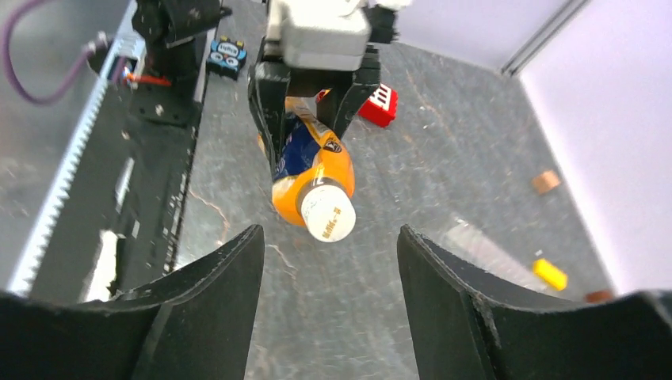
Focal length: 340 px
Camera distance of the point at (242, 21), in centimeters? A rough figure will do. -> 59 cm
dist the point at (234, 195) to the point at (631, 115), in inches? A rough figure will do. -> 28 in
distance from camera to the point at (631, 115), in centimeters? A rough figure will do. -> 63 cm
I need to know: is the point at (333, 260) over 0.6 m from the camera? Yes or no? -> No
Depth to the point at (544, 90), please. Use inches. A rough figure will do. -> 32 in
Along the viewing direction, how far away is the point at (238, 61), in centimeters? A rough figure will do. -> 52 cm
